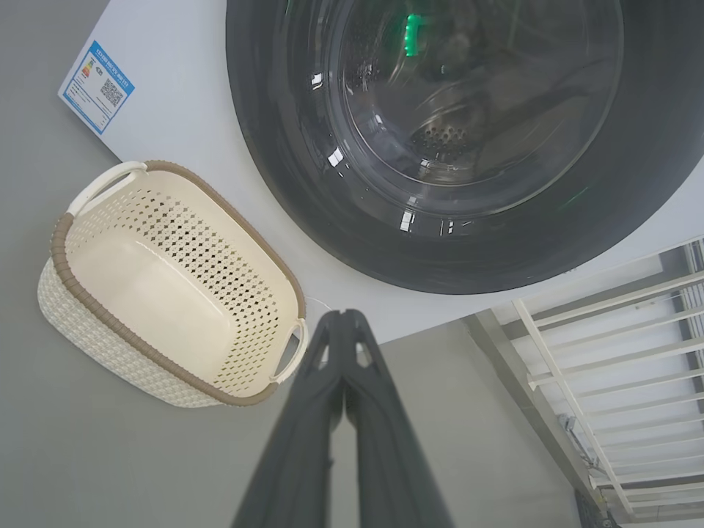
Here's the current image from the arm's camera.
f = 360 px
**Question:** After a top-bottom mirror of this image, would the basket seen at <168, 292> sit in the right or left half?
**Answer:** left

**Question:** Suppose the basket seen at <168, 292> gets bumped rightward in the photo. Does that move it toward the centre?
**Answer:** yes

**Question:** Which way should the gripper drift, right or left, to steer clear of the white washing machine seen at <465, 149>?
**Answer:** left

